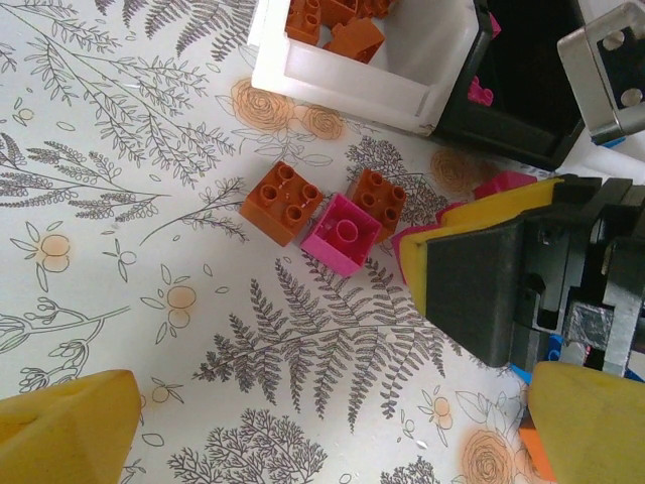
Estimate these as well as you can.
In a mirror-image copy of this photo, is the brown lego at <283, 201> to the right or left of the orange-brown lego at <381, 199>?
Right.
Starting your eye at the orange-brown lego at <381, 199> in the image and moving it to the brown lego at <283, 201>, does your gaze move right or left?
Left.
